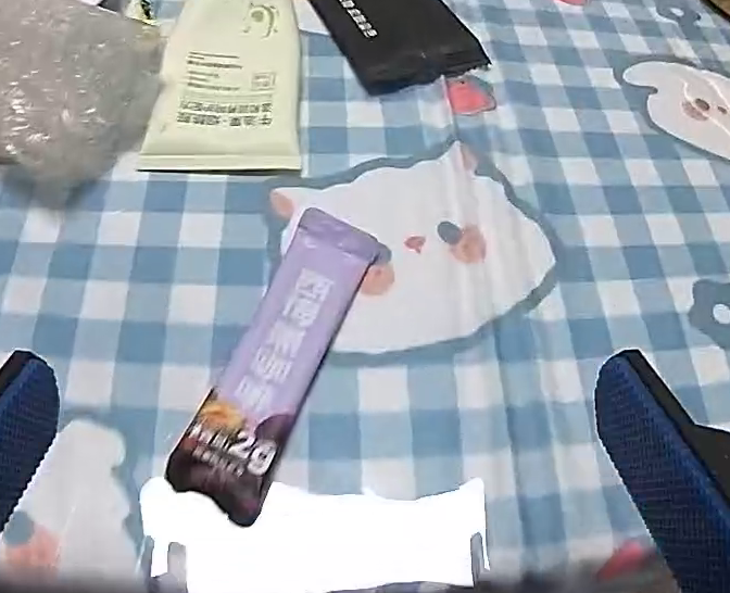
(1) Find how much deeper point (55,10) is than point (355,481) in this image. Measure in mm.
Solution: That's about 37 millimetres.
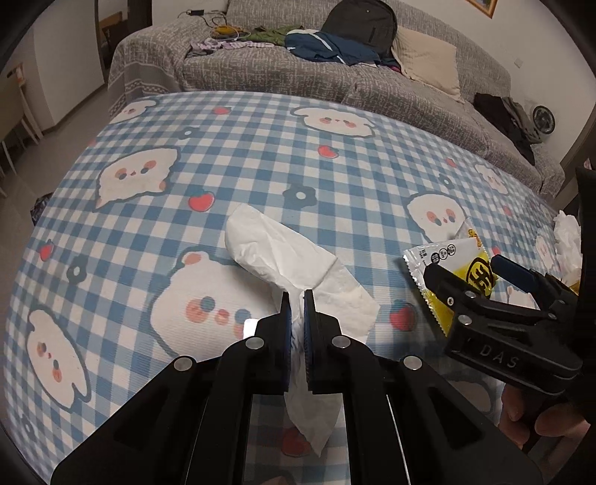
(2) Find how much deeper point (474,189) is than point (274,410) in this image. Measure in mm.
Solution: That's about 155 millimetres.
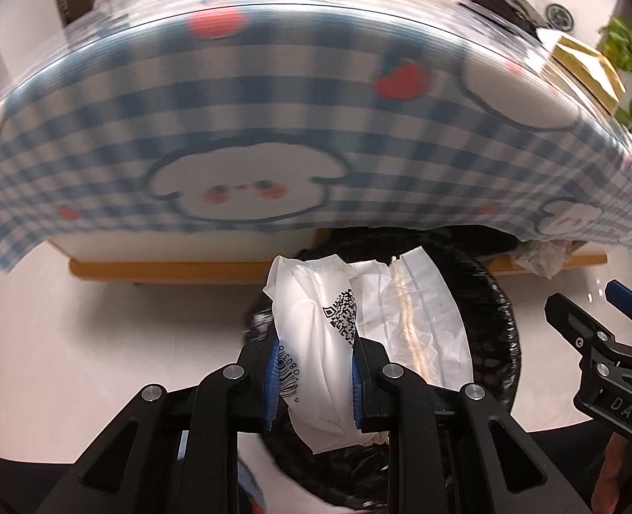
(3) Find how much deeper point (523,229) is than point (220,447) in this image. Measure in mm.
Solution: That's about 186 millimetres.
